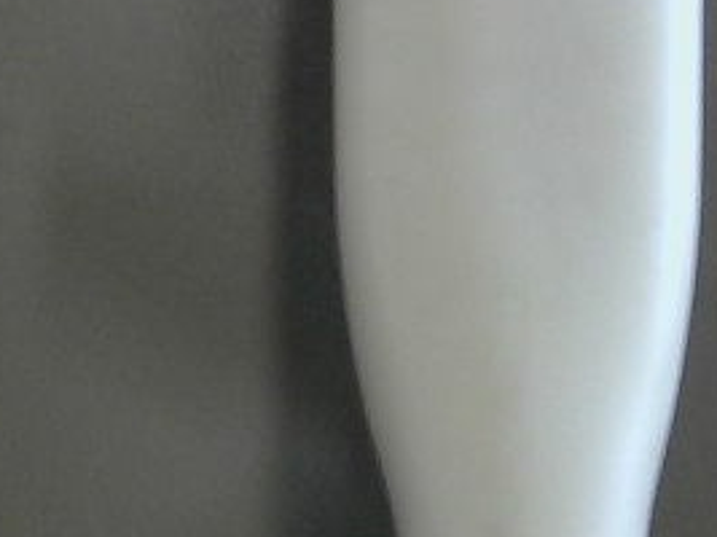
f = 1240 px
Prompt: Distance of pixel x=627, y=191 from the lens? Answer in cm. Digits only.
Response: 15.2

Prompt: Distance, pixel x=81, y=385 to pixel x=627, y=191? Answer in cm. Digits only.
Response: 12.6

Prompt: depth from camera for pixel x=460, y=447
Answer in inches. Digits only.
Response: 5.9

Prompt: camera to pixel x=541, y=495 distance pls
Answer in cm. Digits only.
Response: 15.0

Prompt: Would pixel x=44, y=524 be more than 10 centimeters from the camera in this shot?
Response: Yes

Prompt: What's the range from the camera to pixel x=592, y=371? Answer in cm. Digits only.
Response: 15.0

